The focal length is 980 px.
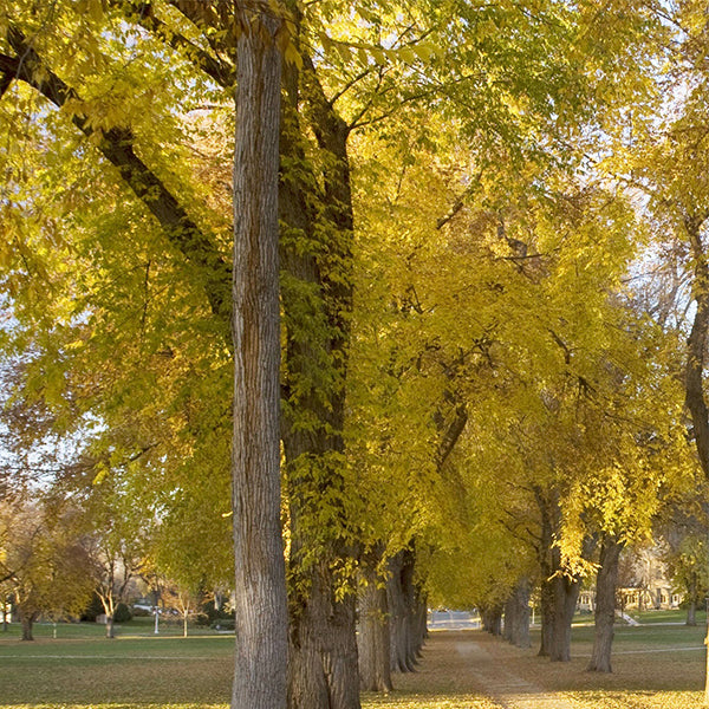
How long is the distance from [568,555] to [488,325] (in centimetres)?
696

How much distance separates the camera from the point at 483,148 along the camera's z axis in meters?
12.3

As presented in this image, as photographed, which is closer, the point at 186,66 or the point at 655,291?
the point at 186,66

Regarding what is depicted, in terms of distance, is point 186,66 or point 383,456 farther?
point 383,456

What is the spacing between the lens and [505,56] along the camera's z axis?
11883 mm

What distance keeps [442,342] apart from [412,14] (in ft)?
20.4

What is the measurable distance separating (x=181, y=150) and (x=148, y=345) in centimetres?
309

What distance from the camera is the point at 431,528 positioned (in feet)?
67.6

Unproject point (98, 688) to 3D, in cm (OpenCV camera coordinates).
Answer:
(-696, 908, 2669)

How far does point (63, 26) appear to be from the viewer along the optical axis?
1044cm

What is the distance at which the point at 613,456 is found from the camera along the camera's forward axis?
18.4 meters

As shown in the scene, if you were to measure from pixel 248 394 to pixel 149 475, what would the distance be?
31.3 ft

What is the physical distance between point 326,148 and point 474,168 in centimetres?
651

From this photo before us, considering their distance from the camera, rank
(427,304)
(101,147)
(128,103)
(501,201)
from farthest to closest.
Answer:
(427,304)
(501,201)
(101,147)
(128,103)

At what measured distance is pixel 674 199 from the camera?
42.1 ft

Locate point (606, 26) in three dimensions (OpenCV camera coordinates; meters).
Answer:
(2.71, -3.53, 10.55)

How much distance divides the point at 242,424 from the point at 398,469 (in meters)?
8.30

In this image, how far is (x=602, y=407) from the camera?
59.1 ft

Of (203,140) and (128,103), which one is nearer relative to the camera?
(128,103)

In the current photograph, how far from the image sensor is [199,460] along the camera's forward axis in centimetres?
1140

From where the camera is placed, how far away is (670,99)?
1274 centimetres

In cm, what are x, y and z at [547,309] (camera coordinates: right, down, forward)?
(329, -78, 1673)

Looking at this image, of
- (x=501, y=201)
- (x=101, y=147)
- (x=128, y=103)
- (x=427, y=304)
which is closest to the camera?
(x=128, y=103)
